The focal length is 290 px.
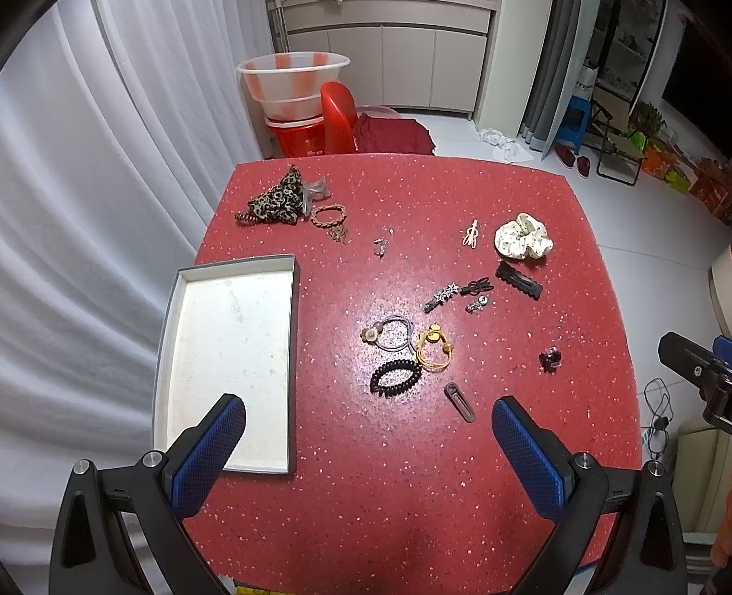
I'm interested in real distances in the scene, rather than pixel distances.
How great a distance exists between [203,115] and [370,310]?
2.469 feet

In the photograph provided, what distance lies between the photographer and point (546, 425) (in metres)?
0.307

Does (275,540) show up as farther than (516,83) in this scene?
No

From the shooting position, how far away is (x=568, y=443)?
29.1 centimetres

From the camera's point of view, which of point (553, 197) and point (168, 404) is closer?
point (168, 404)

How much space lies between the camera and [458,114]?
161.4 centimetres

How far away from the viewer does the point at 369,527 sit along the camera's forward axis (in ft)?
0.871

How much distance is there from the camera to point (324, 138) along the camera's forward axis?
116.9 centimetres

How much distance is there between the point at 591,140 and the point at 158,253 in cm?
265.0

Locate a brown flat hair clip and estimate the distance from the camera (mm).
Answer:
(458, 401), 331 mm

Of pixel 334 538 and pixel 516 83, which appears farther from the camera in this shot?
pixel 516 83

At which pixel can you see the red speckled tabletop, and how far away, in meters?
(411, 501), 0.279 meters

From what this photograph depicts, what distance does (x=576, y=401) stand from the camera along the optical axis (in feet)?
1.037

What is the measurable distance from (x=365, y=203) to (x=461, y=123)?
60.70 inches

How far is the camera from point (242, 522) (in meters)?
0.265

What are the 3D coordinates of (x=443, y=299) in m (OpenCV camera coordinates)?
(0.104, 0.002, 0.386)

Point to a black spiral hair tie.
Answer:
(394, 377)

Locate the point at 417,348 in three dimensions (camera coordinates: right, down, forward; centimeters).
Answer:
(6.4, 6.3, 36.0)

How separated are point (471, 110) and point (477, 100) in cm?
9.3

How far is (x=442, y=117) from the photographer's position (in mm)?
1584
